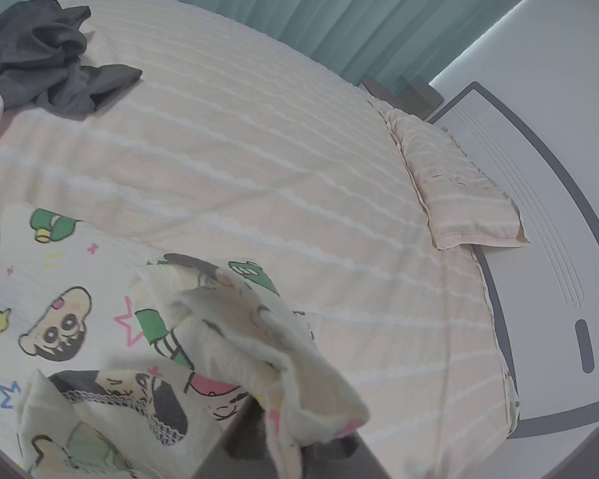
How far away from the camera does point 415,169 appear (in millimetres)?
655

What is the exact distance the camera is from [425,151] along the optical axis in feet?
2.264

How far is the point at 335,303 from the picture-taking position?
0.269 metres

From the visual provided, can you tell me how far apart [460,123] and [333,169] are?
99.8cm

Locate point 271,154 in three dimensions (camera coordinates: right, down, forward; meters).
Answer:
(-0.042, -0.133, 0.344)

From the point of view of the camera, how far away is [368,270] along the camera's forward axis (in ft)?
1.084

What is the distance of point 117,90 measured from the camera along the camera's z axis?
0.232 m

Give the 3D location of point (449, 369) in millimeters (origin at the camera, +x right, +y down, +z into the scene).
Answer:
(282, 235, 336)

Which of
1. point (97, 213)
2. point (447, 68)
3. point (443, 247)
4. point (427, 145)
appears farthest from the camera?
point (447, 68)

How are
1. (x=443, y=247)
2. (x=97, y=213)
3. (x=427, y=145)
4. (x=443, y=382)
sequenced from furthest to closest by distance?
(x=427, y=145) > (x=443, y=247) > (x=443, y=382) > (x=97, y=213)

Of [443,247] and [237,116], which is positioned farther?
[443,247]

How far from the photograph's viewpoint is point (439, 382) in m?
0.305

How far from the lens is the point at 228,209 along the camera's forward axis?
25.2 cm

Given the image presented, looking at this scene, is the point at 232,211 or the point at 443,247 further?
the point at 443,247

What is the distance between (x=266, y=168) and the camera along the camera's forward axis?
0.319 metres

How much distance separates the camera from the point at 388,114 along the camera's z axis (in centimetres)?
83.9

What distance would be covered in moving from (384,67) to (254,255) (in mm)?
1580

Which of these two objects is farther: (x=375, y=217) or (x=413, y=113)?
(x=413, y=113)

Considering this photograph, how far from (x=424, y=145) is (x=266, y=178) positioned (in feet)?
2.223

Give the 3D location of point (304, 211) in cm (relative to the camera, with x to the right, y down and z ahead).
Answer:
(0.7, -4.0, 31.8)

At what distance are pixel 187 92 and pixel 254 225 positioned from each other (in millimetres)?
277

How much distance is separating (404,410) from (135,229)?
38.9cm

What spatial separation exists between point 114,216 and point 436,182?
72.7 cm
